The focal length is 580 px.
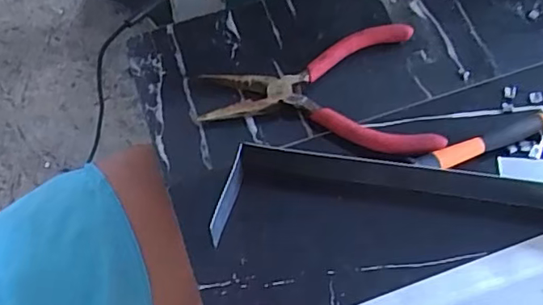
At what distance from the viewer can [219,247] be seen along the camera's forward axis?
0.322 m

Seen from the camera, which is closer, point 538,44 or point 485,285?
point 485,285

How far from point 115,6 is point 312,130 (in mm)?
974

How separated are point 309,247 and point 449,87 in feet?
0.481

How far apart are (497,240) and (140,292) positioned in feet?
0.723

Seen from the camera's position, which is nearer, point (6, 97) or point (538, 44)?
point (538, 44)

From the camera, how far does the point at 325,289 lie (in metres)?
0.308

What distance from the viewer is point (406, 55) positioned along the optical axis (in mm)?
392

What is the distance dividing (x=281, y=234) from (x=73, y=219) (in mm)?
152

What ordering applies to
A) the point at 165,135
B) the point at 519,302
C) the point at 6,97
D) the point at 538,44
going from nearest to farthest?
the point at 519,302 → the point at 165,135 → the point at 538,44 → the point at 6,97

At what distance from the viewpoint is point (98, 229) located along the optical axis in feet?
1.265

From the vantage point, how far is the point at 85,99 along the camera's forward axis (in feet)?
3.650

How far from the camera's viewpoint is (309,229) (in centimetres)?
32.7

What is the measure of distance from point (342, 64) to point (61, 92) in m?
0.877

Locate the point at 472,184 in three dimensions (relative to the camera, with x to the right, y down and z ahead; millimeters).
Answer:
(112, 18, 321)

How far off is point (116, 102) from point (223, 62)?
779 mm

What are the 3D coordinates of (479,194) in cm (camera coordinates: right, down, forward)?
(11.7, 2.3, 32.5)

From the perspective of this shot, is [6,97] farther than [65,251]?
Yes

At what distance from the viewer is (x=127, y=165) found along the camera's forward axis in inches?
17.07

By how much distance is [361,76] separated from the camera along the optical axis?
38.2 centimetres

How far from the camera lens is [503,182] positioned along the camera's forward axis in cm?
31.7

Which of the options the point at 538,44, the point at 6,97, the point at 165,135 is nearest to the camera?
the point at 165,135

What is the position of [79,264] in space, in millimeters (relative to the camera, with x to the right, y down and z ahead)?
(-125, 73, 377)
